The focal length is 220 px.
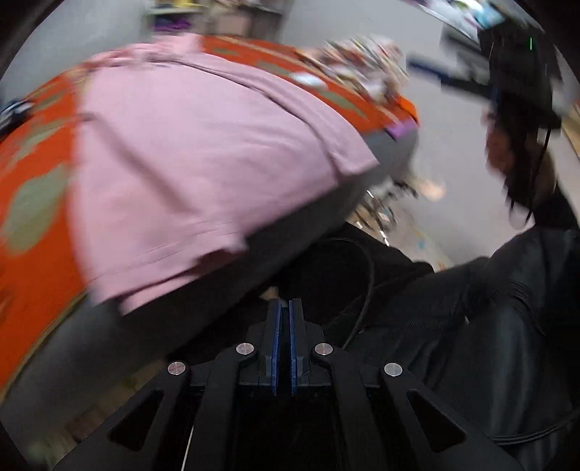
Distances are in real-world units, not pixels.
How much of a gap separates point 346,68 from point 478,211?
1132 millimetres

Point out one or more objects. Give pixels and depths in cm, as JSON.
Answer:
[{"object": "pink garment", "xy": [203, 144], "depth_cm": 15.2}]

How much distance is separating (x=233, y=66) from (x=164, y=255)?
329 mm

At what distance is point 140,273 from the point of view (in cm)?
10.5

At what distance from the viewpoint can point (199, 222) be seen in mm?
129

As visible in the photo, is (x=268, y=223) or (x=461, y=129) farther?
(x=461, y=129)

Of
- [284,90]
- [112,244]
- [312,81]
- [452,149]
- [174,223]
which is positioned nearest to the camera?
[112,244]

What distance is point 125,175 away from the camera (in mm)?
120

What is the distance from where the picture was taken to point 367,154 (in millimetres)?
241

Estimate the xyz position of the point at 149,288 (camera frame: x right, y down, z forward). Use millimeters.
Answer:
(-79, 24, 108)

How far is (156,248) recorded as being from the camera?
11.4cm

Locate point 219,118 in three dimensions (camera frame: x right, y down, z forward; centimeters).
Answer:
(-6.4, -11.9, 17.6)

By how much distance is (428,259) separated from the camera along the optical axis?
3.546 feet

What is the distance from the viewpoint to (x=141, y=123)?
14.8cm

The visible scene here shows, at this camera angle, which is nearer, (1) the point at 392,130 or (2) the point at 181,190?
(2) the point at 181,190

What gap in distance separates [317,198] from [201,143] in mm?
121

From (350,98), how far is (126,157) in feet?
1.199

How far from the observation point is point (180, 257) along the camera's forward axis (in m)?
0.121
